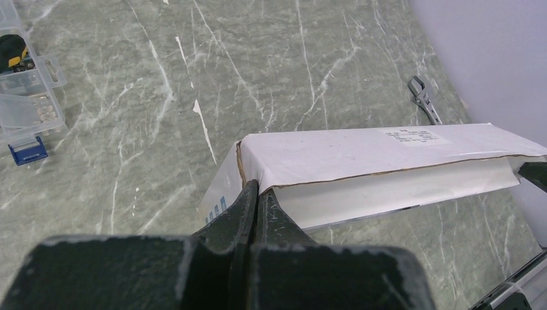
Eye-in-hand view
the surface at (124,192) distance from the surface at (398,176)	29.4 cm.
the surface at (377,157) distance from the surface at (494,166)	13.0 cm.
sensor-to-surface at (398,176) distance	19.1 cm.
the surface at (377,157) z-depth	18.1 cm.
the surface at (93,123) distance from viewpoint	33.8 cm.
